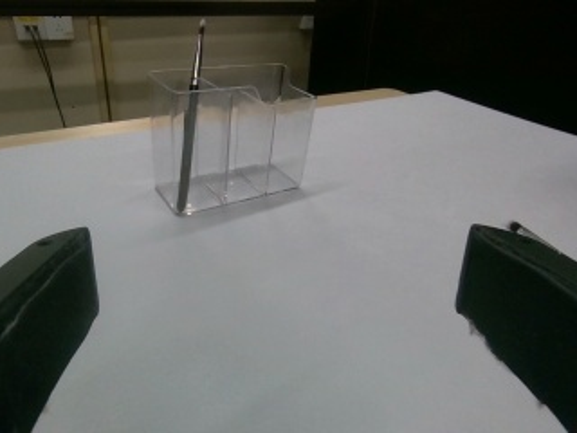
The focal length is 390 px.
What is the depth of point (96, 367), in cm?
20.0
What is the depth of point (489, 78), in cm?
112.7
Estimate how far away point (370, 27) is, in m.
1.445
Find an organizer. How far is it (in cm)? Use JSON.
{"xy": [253, 110], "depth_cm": 29.7}
